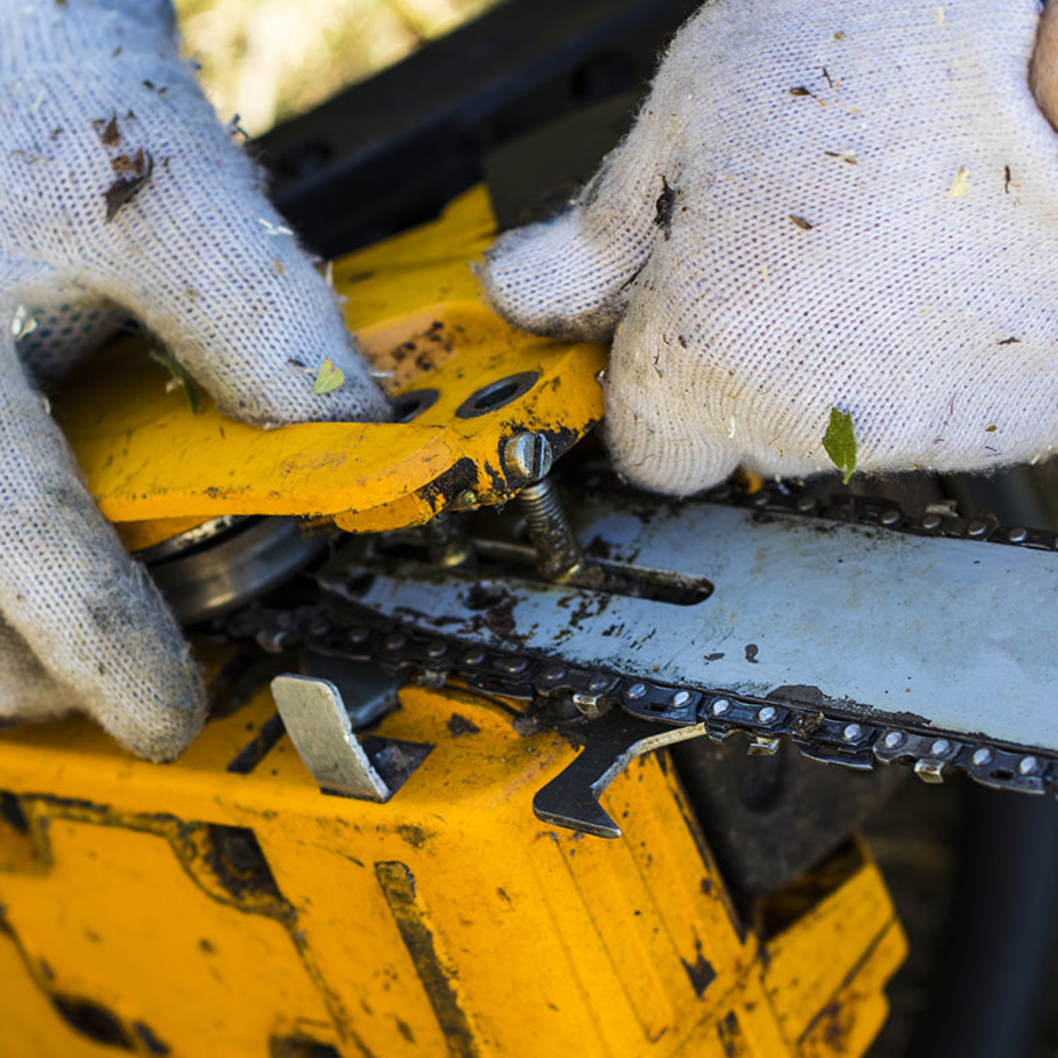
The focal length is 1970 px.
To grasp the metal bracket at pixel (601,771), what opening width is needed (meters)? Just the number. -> 0.022
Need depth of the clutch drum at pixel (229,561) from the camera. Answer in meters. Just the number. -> 0.445
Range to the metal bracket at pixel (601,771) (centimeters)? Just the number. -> 37.6
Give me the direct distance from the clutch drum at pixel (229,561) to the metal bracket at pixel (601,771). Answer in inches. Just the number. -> 4.3
